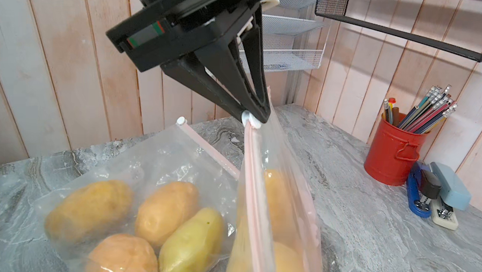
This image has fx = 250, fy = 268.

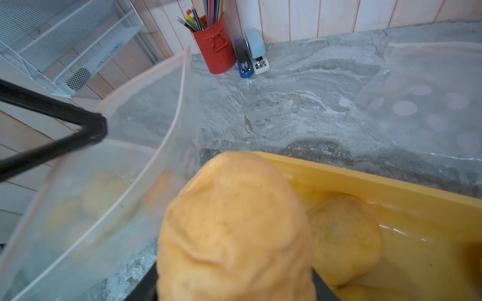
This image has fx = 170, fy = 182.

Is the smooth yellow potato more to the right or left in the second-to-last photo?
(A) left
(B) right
(A)
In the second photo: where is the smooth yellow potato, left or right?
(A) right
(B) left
(A)
